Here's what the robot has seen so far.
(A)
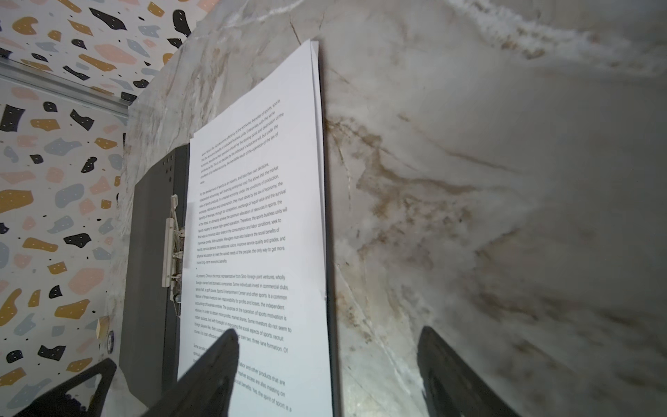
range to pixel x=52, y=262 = 52.3 cm
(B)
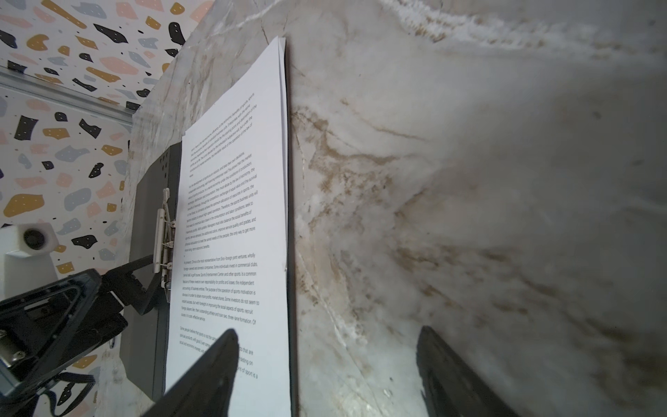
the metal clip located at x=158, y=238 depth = 27.0 cm
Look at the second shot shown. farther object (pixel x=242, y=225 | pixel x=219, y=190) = Pixel x=219, y=190
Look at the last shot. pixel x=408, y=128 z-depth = 11.1 cm
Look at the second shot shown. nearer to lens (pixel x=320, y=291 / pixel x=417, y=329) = Pixel x=417, y=329
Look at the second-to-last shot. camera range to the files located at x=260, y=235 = 18.9 cm
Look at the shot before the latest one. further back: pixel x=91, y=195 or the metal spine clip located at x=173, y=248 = Pixel x=91, y=195
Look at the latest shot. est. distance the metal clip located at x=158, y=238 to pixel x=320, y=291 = 23.5 cm
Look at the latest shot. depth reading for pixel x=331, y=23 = 15.4 cm
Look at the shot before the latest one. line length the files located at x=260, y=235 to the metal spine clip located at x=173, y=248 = 15.0 cm
